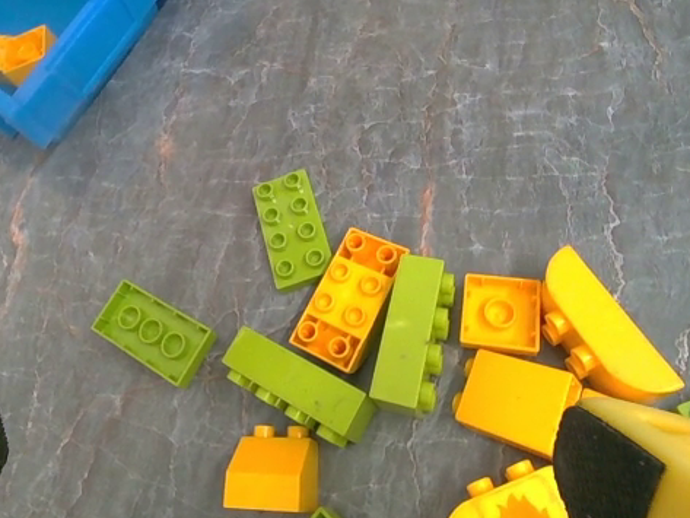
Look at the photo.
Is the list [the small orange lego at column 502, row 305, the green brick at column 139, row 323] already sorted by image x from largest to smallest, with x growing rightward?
yes
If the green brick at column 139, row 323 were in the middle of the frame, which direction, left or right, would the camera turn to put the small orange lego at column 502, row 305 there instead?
right
